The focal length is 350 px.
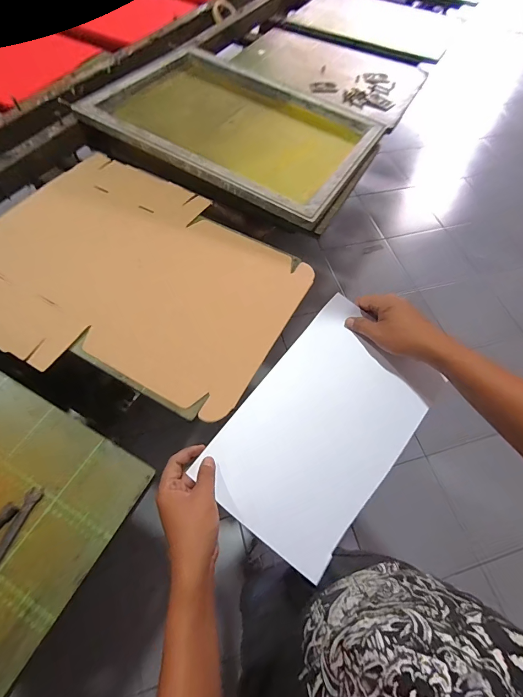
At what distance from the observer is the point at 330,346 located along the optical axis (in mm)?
494

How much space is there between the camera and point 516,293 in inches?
70.49

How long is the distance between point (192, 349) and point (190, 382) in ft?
0.237

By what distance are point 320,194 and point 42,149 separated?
0.655 metres

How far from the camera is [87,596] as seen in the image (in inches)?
49.38

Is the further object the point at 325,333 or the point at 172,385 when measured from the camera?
the point at 172,385

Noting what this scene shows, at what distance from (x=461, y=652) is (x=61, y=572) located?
44.5cm

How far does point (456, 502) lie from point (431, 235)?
4.952 ft

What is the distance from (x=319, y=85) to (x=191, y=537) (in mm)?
1248

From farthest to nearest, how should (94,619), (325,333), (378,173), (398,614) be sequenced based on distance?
1. (378,173)
2. (94,619)
3. (325,333)
4. (398,614)

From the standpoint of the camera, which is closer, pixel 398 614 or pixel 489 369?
pixel 398 614

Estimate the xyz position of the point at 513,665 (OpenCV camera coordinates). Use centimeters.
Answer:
(18.1, 22.7, 24.9)

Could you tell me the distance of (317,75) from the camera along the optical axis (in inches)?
42.78

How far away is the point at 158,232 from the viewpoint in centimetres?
75.2

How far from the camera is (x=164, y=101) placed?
0.906 meters

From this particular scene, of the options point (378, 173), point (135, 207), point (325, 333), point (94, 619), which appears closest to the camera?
point (325, 333)

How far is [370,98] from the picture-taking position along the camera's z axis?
104.2 cm

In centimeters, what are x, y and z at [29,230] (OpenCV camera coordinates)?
(-47.3, -24.1, 71.0)

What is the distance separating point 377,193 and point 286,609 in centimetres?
252.3

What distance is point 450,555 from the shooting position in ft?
4.292

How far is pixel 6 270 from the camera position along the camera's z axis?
66.6cm

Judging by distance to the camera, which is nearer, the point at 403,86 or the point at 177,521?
the point at 177,521

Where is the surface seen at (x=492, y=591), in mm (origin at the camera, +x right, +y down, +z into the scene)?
(816, 859, 1231)
